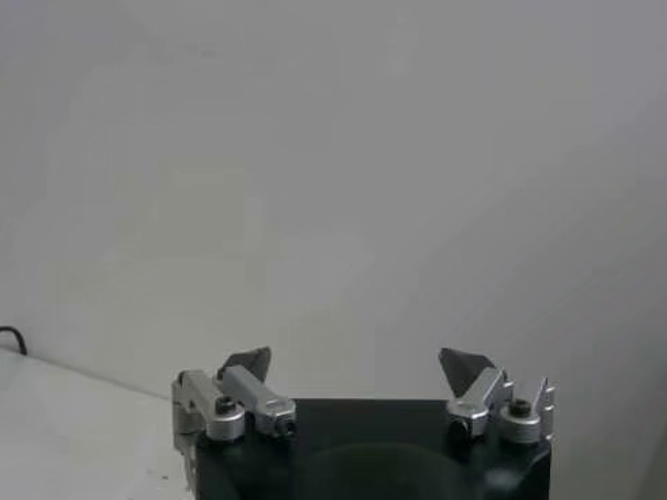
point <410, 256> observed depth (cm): 57.6
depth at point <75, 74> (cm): 60.3
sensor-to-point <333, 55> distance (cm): 56.9
